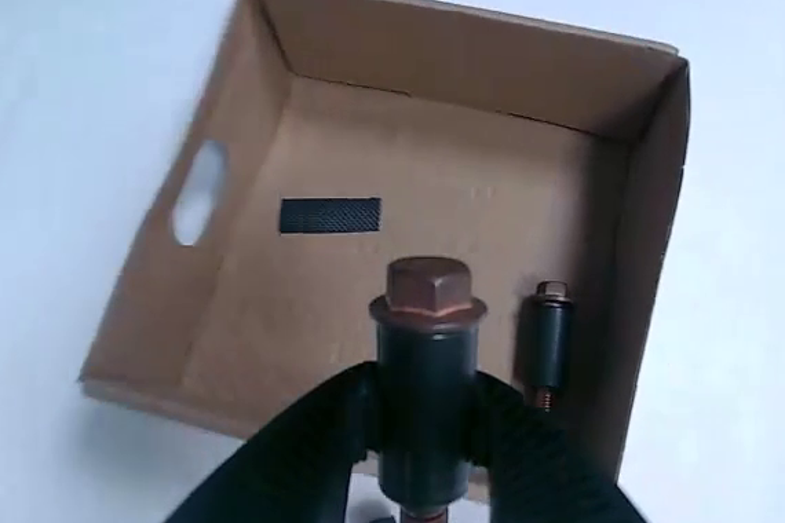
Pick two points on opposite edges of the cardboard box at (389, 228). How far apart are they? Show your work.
Actual size ≈ 20.2 cm
Edge pixels: (163, 186), (657, 278)
Size in the image = √((657 − 163)² + (278 − 186)²) = 502 px
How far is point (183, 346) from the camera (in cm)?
28.4
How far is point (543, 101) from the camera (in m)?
0.293
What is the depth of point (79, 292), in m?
0.302
